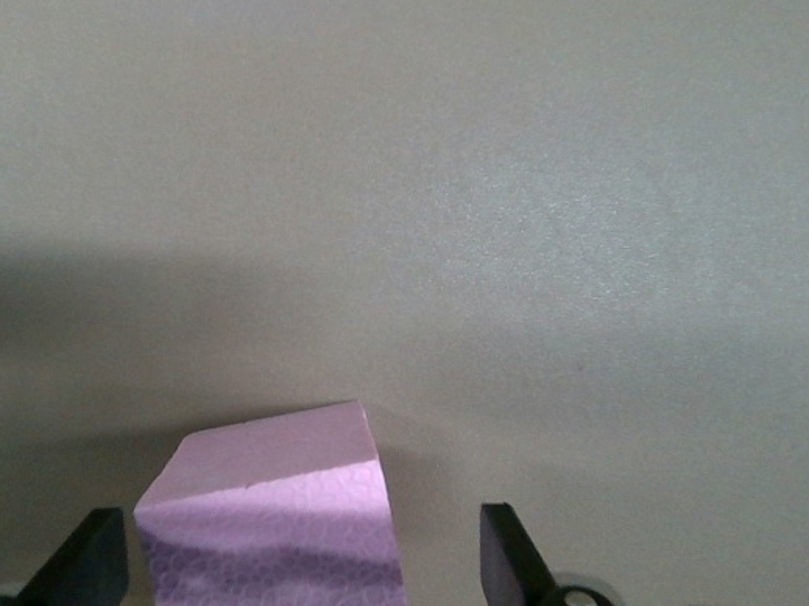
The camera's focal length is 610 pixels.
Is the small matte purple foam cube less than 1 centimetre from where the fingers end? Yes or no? no
